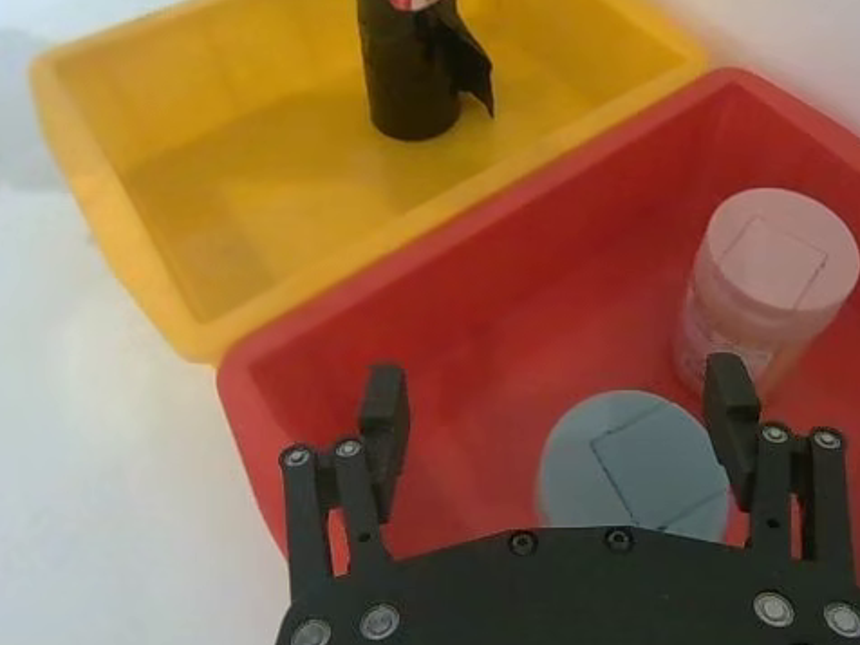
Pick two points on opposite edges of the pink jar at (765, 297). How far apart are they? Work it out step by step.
Real span ≈ 4.5 cm
Endpoints: (695, 272), (830, 322)
Span in the image = √((830 - 695)² + (322 - 272)²) = 144 px
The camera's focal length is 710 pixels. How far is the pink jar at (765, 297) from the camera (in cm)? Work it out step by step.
Distance = focal length · real span / span in the image = 710 · 4.5 / 144 = 22.2 cm
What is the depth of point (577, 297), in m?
0.307
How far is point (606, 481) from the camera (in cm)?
18.0
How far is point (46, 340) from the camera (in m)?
0.298
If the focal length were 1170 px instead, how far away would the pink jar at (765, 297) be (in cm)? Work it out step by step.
Distance = focal length · real span / span in the image = 1170 · 4.5 / 144 = 36.6 cm
